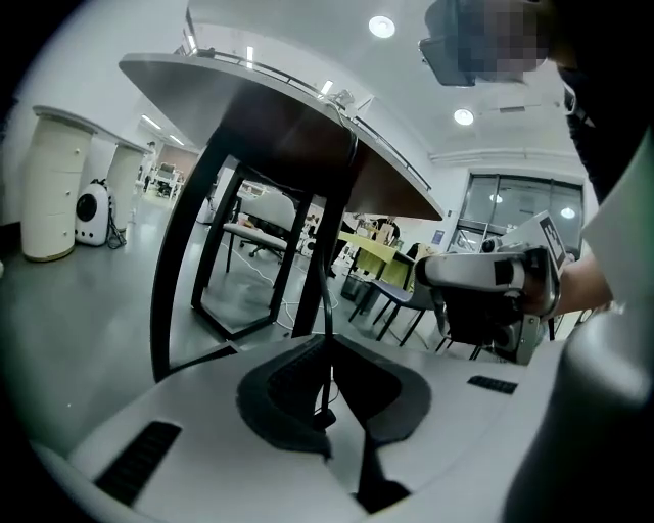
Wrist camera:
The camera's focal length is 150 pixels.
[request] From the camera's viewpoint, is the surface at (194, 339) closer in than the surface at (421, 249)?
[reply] yep
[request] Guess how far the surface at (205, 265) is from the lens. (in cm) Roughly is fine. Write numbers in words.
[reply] fifty-nine centimetres
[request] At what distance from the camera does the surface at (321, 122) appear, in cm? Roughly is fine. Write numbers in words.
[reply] seventeen centimetres
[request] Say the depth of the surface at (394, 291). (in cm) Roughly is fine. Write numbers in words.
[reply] one hundred five centimetres
